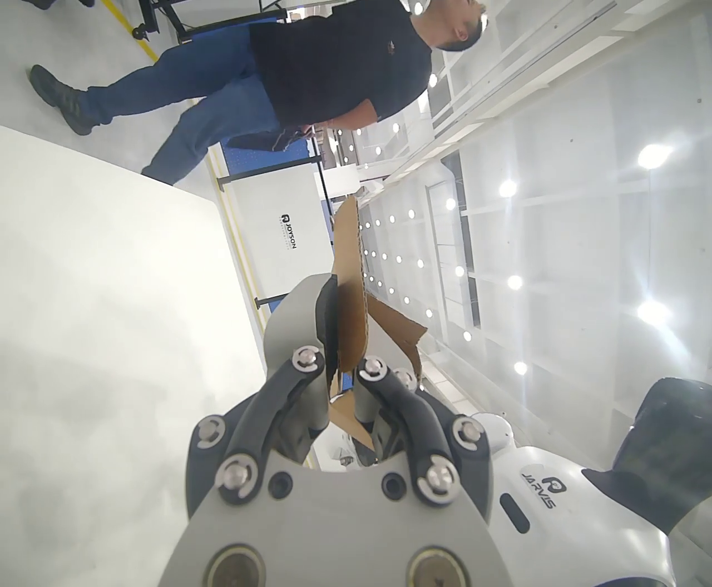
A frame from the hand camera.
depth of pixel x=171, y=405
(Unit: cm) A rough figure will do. 33cm from the camera.
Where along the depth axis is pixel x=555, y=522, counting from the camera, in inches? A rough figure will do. Looks like 14in.
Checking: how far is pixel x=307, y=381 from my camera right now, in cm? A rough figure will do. About 8cm.
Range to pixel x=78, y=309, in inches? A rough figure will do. Close to 9in.
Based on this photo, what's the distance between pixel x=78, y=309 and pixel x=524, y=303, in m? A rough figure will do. Close to 4.40m.
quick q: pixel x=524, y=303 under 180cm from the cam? No
